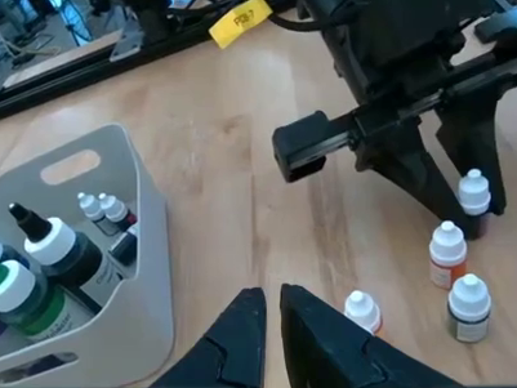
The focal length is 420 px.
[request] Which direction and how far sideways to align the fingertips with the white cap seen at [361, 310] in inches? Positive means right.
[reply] +2.2
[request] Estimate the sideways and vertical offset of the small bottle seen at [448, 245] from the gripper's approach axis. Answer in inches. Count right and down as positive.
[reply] (+4.0, +1.1)
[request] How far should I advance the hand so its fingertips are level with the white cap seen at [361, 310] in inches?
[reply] 3.3
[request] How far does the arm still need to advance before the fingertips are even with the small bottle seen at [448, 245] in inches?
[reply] 4.0
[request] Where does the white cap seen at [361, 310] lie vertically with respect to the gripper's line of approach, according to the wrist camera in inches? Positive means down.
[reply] +2.2
